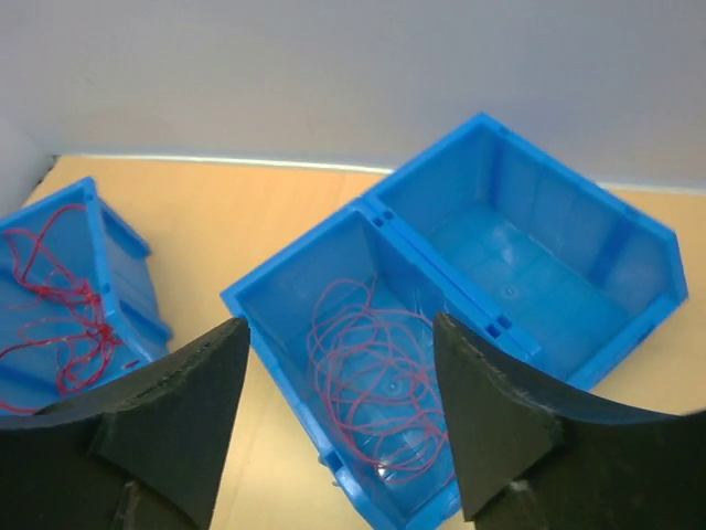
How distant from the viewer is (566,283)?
1.391 ft

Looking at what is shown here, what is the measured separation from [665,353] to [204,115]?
575 mm

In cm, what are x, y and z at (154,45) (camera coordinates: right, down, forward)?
(-22.5, -24.9, 48.4)

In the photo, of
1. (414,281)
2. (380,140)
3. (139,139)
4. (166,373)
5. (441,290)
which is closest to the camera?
(166,373)

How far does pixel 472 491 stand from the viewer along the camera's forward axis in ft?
0.334

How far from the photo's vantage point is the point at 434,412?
1.278 feet

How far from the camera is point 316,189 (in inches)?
22.17

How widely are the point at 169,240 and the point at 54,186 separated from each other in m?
0.270

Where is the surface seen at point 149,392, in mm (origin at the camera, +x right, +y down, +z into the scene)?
(-39, 24, 83)

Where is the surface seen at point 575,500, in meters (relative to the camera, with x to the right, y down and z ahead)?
(0.030, 0.032, 0.059)

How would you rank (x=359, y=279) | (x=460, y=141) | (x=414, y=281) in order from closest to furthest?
(x=414, y=281) < (x=460, y=141) < (x=359, y=279)

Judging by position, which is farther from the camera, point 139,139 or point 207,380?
point 139,139

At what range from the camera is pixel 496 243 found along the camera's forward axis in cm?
46.2

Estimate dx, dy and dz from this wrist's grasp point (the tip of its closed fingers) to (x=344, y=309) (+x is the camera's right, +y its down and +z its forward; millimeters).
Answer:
(-6, 24, 307)

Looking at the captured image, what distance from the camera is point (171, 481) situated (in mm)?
87

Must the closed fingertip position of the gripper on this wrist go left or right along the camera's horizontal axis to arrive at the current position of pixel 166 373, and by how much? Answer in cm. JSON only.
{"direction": "left", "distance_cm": 3.6}

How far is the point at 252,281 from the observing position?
36.9 cm

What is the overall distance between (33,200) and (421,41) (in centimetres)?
63.0

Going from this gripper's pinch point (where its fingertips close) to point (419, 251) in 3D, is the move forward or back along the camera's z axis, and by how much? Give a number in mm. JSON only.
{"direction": "forward", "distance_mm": 202}

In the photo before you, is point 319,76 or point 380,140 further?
point 380,140

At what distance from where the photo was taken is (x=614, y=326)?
394mm

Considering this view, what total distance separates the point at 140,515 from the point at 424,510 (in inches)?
10.98

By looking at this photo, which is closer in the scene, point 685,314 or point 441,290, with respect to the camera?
point 441,290

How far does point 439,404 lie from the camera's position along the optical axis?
39.2 cm

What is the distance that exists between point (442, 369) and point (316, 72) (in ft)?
1.348

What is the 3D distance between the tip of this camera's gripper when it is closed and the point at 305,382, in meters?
0.263

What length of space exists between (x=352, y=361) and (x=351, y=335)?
0.028 m
